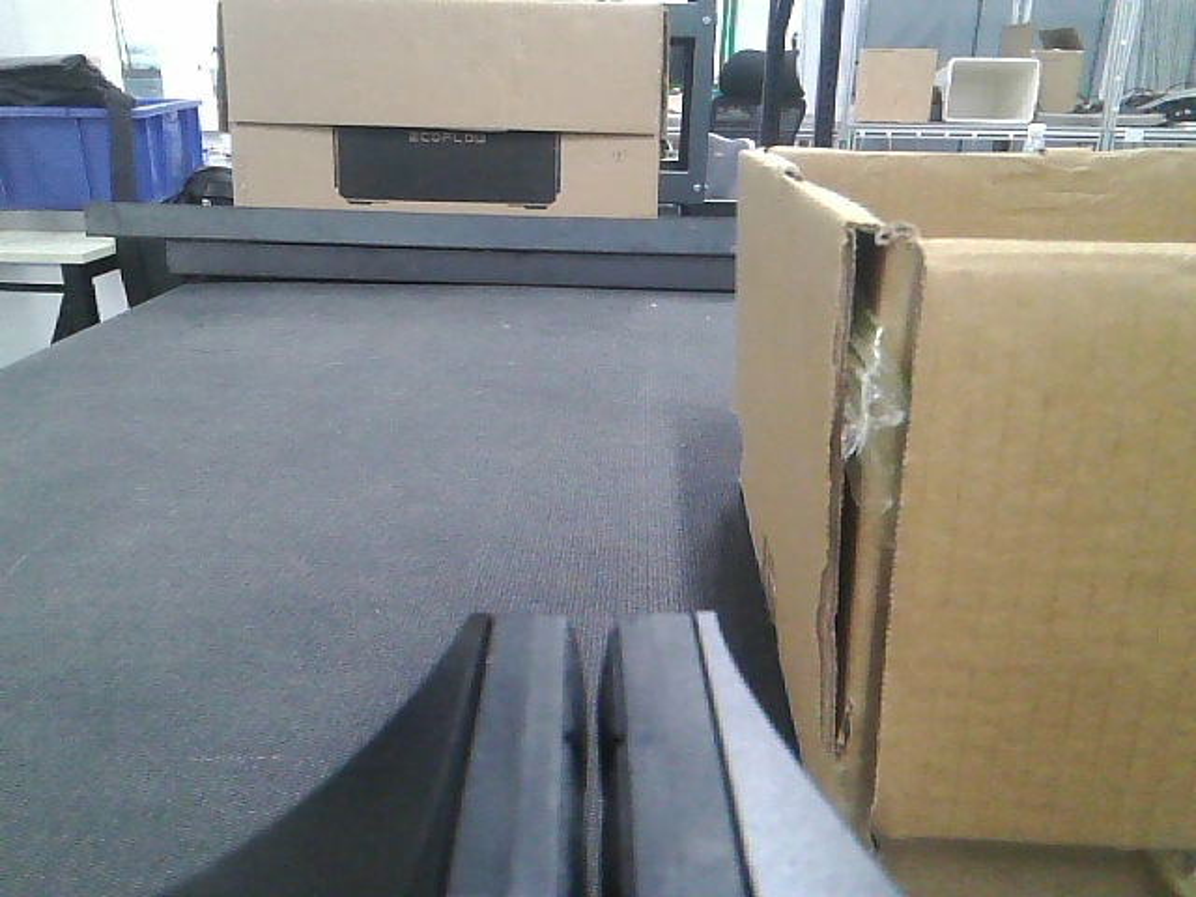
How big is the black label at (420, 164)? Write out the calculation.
Actual size ≈ 24.8 cm
Endpoints: (336, 163), (556, 168)
Size in pixels = √((556 − 336)² + (168 − 163)²) = 220 px
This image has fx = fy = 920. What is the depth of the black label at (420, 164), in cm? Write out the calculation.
Distance from the camera = focal length × actual size / size in pixels = 920 × 24.8 / 220 = 103.7 cm
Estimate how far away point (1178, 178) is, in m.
0.48
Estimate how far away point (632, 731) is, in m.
0.08
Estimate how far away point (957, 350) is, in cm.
20.3
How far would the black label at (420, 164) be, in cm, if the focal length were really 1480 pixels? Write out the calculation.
Distance from the camera = focal length × actual size / size in pixels = 1480 × 24.8 / 220 = 166.8 cm
